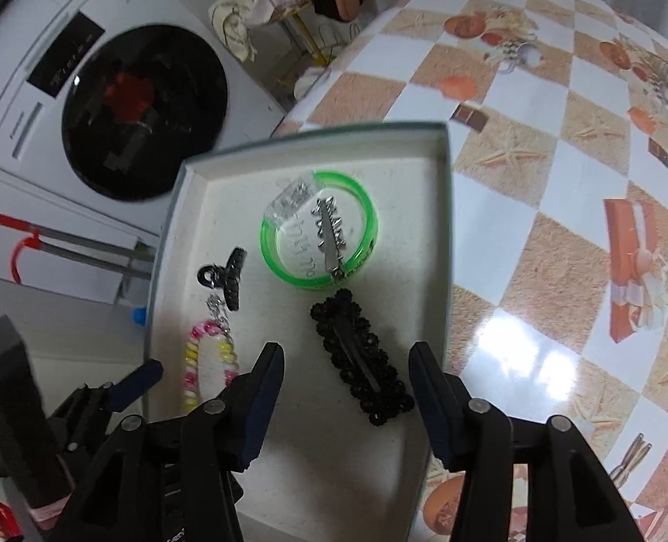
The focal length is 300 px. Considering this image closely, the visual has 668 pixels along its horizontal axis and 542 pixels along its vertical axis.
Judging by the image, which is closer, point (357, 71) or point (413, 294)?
point (413, 294)

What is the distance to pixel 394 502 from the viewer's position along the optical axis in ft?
0.46

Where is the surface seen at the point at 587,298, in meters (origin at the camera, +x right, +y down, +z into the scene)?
(0.150, 0.016, 0.126)

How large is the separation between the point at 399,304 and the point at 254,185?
14.7cm

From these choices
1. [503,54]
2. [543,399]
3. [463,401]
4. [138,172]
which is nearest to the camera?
[463,401]

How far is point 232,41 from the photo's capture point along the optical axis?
0.59 meters

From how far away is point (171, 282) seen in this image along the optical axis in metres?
0.22

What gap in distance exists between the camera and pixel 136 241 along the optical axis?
0.75 metres

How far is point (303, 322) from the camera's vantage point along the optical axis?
0.18 metres

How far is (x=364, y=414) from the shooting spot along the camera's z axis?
0.16 metres

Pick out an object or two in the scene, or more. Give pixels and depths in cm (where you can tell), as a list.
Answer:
- bangle [320, 248]
- bracelet [209, 356]
- barrette [360, 363]: 15.8 cm
- checked tablecloth [545, 165]: 15.0 cm

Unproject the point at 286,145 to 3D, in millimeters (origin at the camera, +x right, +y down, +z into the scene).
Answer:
(-33, -87, 189)

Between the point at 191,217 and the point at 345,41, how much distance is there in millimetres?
985

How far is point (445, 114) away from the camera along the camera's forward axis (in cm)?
18.3

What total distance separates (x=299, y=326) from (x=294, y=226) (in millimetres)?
68

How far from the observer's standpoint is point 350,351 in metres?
0.16

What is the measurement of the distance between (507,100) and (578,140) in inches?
2.48

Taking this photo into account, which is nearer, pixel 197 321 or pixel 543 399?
pixel 543 399
